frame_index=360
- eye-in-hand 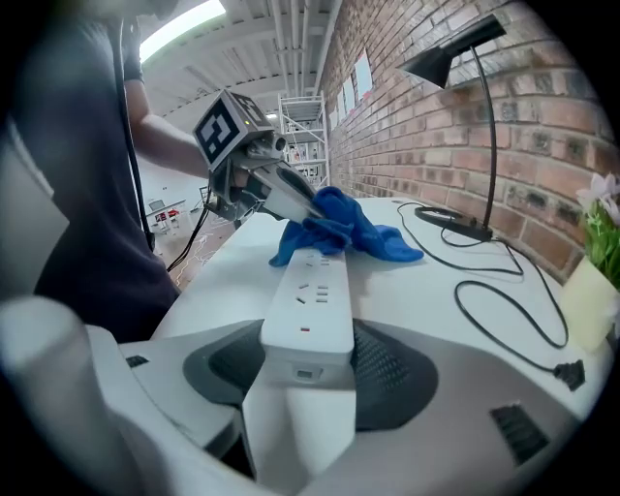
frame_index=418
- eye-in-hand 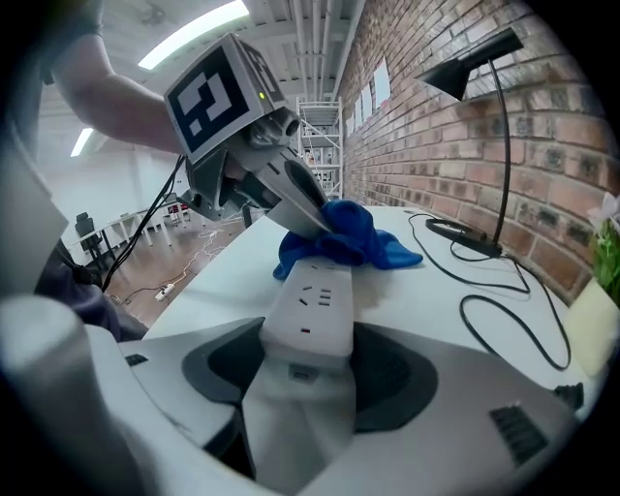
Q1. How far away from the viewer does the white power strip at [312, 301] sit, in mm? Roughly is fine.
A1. about 97 mm

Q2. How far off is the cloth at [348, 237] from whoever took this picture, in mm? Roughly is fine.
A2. about 139 mm

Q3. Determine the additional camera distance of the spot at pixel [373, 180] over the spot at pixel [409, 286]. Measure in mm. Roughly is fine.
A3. about 839 mm

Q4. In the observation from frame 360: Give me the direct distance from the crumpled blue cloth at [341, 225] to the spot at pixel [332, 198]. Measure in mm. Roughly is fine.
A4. about 33 mm

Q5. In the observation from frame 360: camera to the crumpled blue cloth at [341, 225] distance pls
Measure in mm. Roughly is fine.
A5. about 159 mm

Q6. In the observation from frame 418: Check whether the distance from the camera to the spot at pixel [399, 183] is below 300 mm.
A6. no

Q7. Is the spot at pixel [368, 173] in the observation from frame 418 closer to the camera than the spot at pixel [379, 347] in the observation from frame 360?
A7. no

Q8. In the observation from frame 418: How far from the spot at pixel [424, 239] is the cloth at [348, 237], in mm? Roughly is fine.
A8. about 235 mm

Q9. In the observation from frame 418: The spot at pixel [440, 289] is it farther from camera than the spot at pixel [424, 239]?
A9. no

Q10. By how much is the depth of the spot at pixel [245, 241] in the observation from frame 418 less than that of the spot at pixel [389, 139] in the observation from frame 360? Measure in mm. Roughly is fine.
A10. 284 mm

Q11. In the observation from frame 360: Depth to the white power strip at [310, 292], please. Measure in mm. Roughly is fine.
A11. about 112 mm

